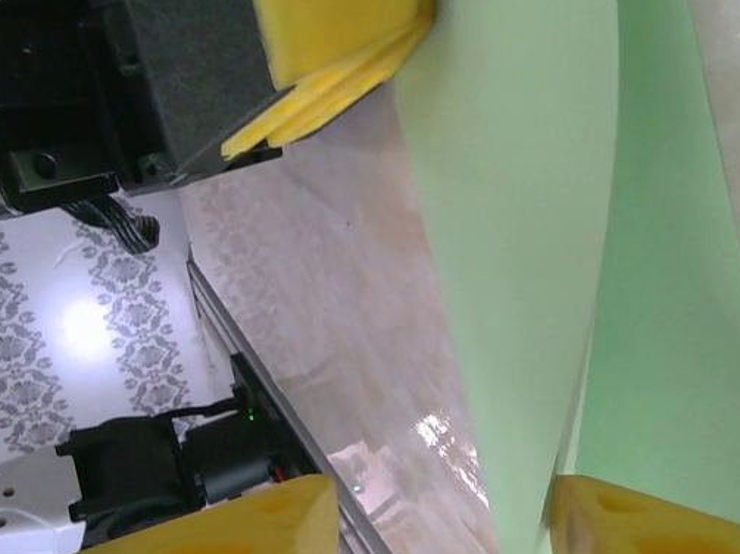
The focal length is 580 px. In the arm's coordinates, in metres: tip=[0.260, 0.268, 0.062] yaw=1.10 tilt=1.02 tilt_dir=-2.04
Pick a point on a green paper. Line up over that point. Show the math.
Green paper: pixel (678, 418)
Spot straight below the gripper: (657, 401)
Offset right in the image ≈ 0.005 m
Offset up in the image ≈ -0.001 m
Image right, in the arm's axes = (cos(yaw), sin(yaw)) = (cos(1.10), sin(1.10)) = (0.454, 0.891)
Image up, in the arm's axes = (-sin(yaw), cos(yaw)) = (-0.891, 0.454)
Move = offset right · image right + offset up · image up = 0.005 · (0.454, 0.891) + (-0.001) · (-0.891, 0.454) = (0.003, 0.004) m
New position = tip + move = (0.260, 0.268) + (0.003, 0.004) = (0.263, 0.272) m
Length of the move = √(0.003² + 0.004²) = 0.005 m
Lined up before moving (within 0.02 m)? 0.005 < 0.02, so yes
